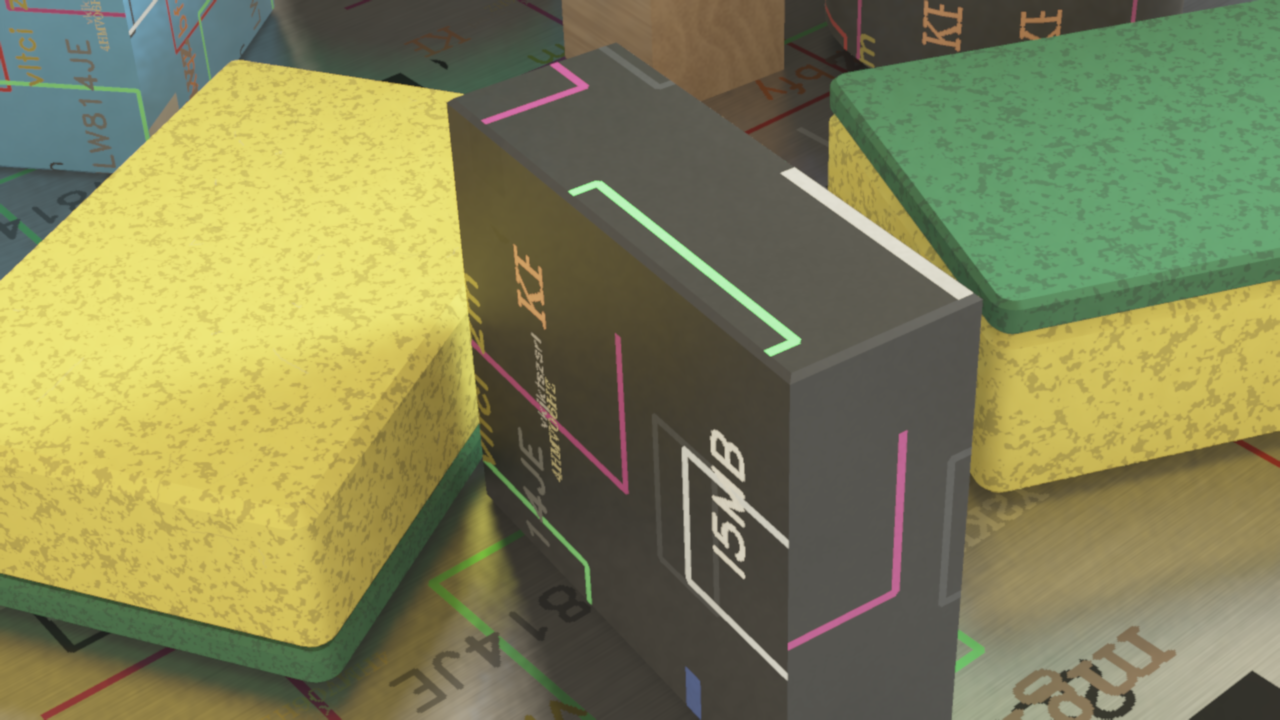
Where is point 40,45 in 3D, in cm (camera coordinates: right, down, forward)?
(-11.2, -5.9, 39.7)

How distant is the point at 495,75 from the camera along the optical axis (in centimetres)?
44.0

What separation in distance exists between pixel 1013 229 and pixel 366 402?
10.0cm

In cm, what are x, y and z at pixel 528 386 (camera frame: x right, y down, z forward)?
(-1.6, 0.4, 30.0)

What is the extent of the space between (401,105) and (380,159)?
1.8 cm

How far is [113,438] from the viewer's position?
0.968 ft

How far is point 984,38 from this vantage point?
1.332 ft

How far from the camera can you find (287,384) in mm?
304

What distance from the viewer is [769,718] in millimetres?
271

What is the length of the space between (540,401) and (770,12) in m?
0.155

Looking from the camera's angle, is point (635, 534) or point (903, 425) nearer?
point (903, 425)

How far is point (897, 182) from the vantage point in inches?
13.18

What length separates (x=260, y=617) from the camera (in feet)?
0.963

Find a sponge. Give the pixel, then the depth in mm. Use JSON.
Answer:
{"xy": [243, 375], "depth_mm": 306}

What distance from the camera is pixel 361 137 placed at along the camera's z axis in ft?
1.178

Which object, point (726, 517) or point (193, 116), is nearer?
point (726, 517)

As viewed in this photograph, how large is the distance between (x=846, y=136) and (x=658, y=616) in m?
0.104

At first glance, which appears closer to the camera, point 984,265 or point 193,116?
point 984,265
